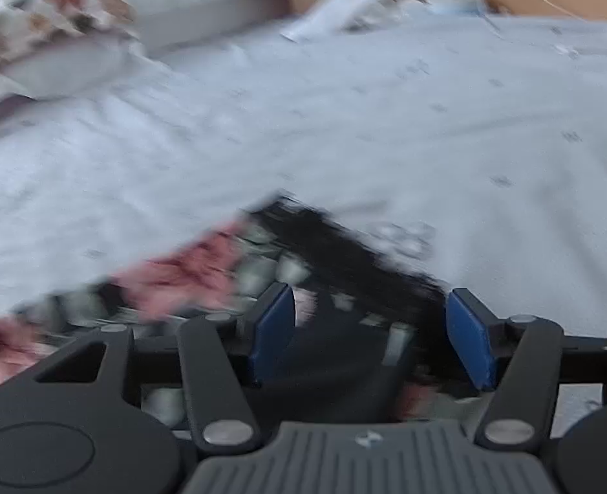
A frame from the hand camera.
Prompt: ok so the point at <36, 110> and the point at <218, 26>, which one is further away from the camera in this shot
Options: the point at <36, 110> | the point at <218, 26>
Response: the point at <218, 26>

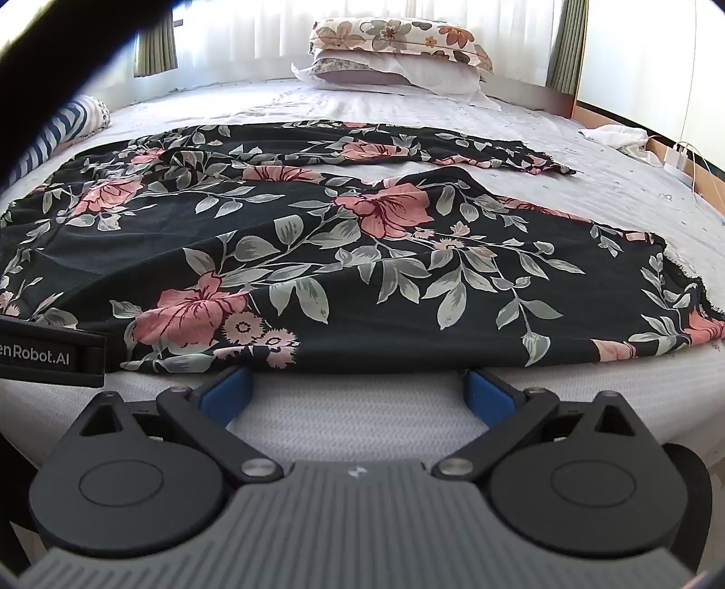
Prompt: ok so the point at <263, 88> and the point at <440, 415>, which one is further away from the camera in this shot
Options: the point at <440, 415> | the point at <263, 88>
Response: the point at <263, 88>

